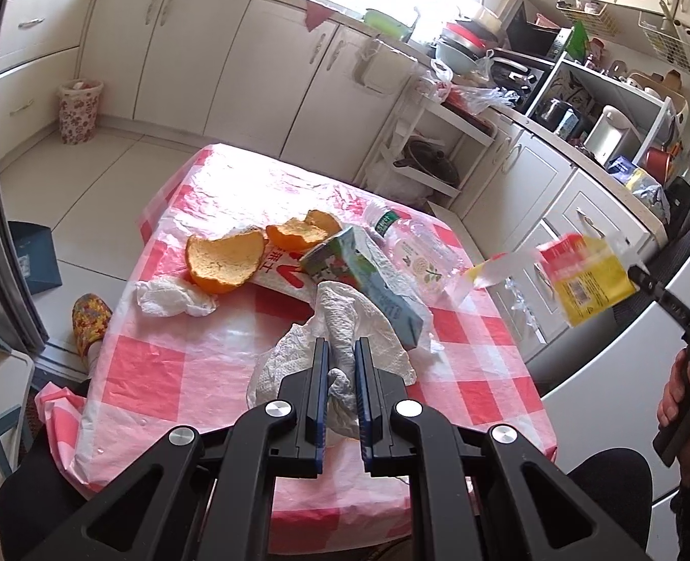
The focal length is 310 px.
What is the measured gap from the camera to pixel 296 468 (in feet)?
0.208

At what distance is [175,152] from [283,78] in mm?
570

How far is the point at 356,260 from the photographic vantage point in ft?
0.865

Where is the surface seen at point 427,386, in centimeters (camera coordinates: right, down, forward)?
(8.4, 10.8, 29.9)

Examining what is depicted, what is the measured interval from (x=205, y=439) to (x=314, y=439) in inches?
1.11

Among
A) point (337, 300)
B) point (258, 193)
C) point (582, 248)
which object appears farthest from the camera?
point (258, 193)

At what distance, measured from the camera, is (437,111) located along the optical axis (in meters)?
1.003

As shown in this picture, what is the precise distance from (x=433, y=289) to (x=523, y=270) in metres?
0.667

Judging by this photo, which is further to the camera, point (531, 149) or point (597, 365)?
point (531, 149)

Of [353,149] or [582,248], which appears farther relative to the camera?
[353,149]

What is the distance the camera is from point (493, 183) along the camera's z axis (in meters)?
1.095

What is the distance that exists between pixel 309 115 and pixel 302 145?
0.142 m

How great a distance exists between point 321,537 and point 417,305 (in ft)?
0.741

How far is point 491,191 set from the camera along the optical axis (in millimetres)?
1103

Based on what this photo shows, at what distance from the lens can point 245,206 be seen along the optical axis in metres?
0.370

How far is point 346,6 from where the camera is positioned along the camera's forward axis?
1.240 meters

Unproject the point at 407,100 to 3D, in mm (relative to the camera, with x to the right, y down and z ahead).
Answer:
(261, -735, 1119)

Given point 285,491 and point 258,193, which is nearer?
point 285,491

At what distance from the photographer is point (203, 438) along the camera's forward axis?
0.067 metres

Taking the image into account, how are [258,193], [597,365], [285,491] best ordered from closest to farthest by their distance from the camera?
[285,491] → [258,193] → [597,365]

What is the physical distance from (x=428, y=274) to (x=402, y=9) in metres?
1.781

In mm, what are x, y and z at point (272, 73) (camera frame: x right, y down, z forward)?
(-285, -826, 1034)

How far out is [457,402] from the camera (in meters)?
0.298
